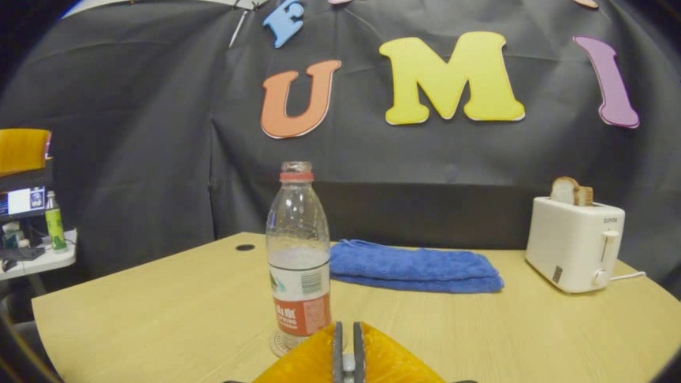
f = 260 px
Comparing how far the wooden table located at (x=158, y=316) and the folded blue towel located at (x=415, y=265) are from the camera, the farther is the folded blue towel.
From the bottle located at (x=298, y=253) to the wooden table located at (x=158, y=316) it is 0.290 m.
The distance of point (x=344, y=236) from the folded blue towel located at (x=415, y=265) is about 0.282 m.
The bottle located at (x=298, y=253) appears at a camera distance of 0.206 m.
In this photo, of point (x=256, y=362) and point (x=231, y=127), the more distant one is point (x=231, y=127).
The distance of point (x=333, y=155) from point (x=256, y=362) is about 0.590 m.
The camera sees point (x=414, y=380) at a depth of 0.069 m.
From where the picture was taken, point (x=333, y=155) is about 0.695 m away.
